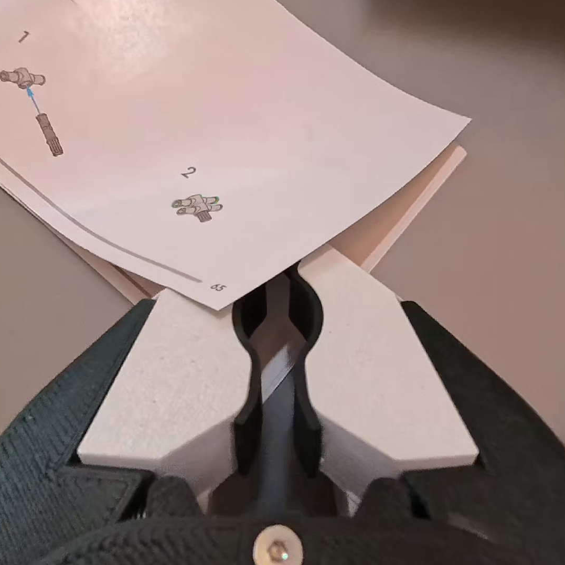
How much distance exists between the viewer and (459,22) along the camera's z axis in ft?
0.567

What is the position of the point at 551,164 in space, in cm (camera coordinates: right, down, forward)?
(10.6, -4.7, 16.5)

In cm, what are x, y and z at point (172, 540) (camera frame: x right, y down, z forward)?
(-1.3, 3.1, 5.2)

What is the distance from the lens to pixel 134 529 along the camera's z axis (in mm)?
53

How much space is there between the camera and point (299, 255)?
0.112 metres

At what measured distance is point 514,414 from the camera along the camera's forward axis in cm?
7.2

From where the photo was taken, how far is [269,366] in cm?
14.7

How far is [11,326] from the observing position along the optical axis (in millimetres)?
145

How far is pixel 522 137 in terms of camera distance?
16.6 cm

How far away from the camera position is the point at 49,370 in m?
0.143

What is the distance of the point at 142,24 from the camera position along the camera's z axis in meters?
0.159

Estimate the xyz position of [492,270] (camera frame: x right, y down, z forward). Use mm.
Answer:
(78, -5, 157)
